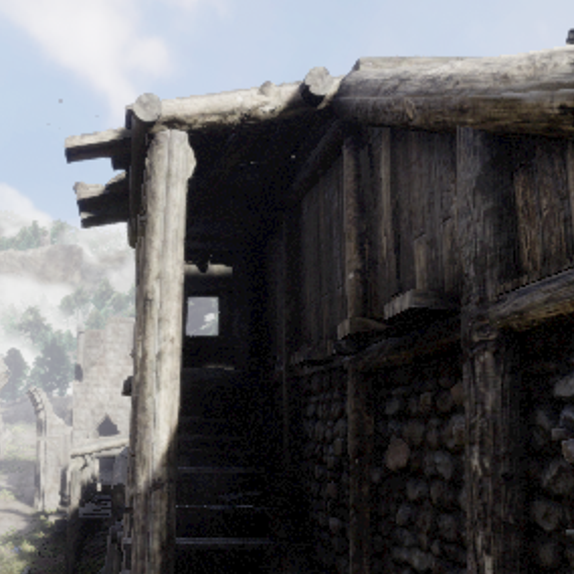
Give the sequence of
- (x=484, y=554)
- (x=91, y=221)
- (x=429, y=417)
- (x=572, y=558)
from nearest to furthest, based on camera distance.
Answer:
1. (x=572, y=558)
2. (x=484, y=554)
3. (x=429, y=417)
4. (x=91, y=221)

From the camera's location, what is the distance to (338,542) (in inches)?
281

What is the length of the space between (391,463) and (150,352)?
2493mm

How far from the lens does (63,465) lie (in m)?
29.5

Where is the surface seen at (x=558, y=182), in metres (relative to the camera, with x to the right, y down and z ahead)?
(1.49, -0.57, 4.16)

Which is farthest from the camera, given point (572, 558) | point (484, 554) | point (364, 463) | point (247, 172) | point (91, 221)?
point (91, 221)

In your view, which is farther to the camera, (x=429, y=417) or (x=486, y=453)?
(x=429, y=417)

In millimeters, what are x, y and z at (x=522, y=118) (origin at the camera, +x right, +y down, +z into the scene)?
(1328, -977, 4283)

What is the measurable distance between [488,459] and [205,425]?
284 inches

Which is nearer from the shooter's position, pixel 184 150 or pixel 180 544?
pixel 184 150

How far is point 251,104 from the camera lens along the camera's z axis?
23.9 ft

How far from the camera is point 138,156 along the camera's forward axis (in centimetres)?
767

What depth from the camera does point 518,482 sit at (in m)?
4.10

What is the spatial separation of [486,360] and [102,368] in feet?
111

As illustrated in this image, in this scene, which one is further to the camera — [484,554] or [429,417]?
[429,417]

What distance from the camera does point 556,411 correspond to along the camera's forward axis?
3.92 metres

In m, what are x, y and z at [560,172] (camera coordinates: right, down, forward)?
(1.50, -0.63, 4.16)

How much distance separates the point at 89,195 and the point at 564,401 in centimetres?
722

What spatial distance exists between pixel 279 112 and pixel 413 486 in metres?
4.19

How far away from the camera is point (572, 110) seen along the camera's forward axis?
383 cm

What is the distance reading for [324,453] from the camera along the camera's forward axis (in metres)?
7.73

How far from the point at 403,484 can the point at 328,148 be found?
4022 millimetres

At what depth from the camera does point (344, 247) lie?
759 cm
